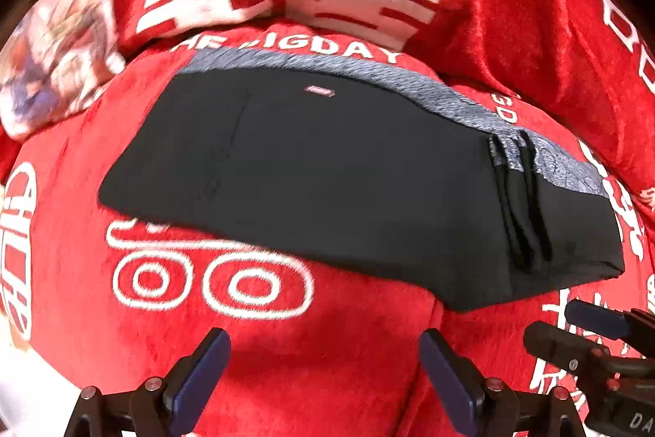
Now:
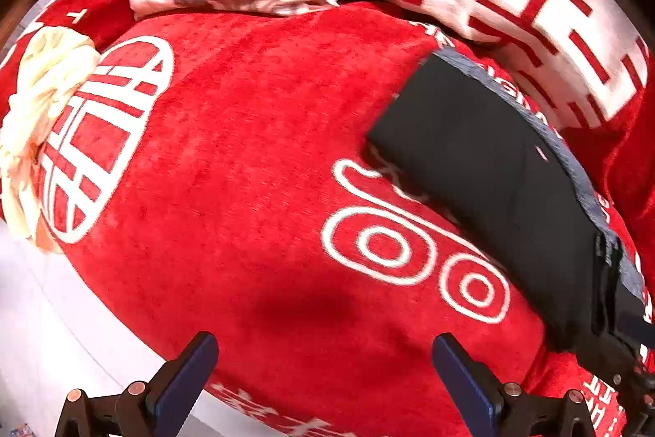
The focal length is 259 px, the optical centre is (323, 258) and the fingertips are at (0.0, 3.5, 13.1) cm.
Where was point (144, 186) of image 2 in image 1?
[41, 288]
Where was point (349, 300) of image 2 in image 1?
[140, 333]
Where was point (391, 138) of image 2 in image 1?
[108, 197]
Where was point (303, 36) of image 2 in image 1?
[95, 123]
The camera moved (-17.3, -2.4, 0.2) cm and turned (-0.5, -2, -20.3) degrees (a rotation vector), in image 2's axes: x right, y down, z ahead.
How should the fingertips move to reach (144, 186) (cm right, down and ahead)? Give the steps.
In image 1: (41, 288)
Lens distortion: too large to triangulate
Depth ≈ 16.9 cm
Right of the camera ≈ -14.7 cm
Down from the camera ≈ -5.9 cm
Offset = (right, down, depth) − fingertips = (-14.7, -5.9, 16.9) − (0.0, 3.5, 13.1) = (-14.7, -9.4, 3.8) cm
Is that point where the fingertips would close? no
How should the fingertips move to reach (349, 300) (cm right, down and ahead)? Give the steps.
In image 1: (140, 333)
Lens distortion: too large to triangulate
Depth ≈ 17.4 cm
Right of the camera = (x − centre x) × depth ÷ focal length = (349 − 323) × 17.4 ÷ 259 = 1.7 cm
Down from the camera = (y − centre y) × depth ÷ focal length = (300 − 258) × 17.4 ÷ 259 = 2.8 cm
Offset = (right, down, depth) − fingertips = (1.7, 2.8, 17.4) − (0.0, 3.5, 13.1) = (1.7, -0.7, 4.3) cm
Is that point where the fingertips would close? no
